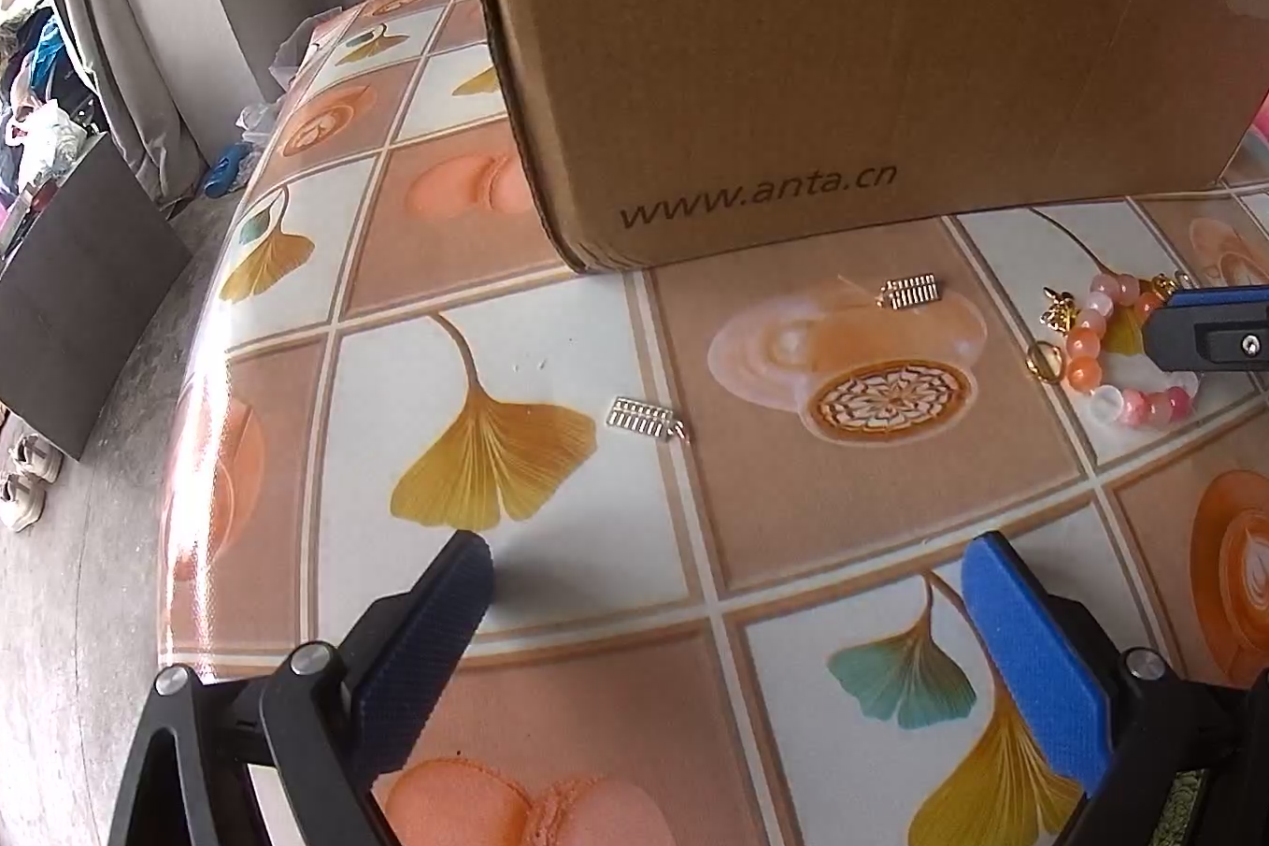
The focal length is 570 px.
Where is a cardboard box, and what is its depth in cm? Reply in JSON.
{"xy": [752, 31], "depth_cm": 10.0}
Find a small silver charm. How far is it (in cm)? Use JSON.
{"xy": [627, 415], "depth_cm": 13.1}
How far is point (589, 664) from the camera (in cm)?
10.1
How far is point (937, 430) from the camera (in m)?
0.13
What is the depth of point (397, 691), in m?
0.07
